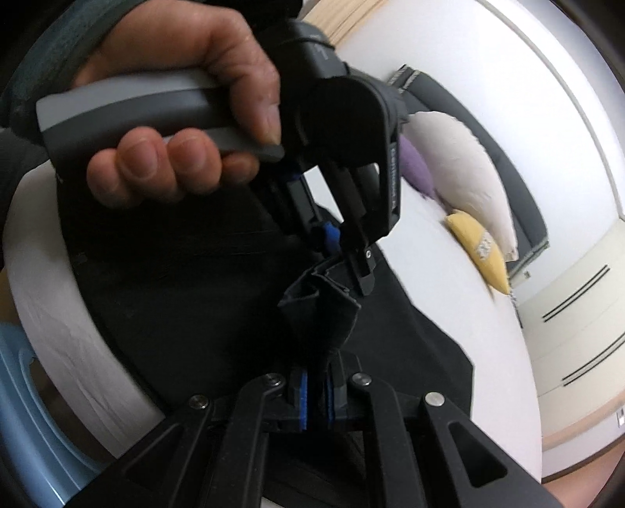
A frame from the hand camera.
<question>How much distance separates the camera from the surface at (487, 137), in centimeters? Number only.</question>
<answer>142.0</answer>
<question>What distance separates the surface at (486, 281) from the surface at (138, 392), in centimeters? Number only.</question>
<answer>120.0</answer>
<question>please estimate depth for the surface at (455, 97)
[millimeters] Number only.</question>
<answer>1419</answer>
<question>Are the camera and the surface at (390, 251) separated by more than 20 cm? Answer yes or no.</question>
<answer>Yes.</answer>
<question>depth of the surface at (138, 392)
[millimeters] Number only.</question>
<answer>105</answer>
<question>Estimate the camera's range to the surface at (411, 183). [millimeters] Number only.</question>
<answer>962</answer>
